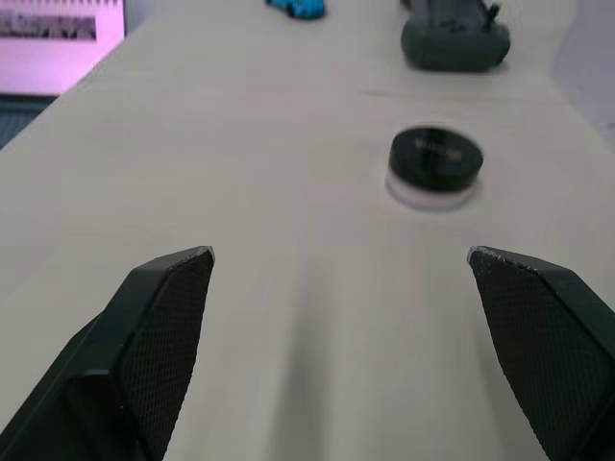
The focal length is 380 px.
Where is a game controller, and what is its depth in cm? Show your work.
Location: (457, 36)
Edges: (402, 36), (509, 36)
Size in pixels = 509 - 402 = 107 px
Real size ≈ 9.9 cm
Depth = focal length * real size / size in pixels = 380 * 9.9 / 107 = 35.2 cm
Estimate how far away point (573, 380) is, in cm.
6.3
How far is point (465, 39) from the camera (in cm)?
35.1
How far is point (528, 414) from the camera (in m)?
0.07
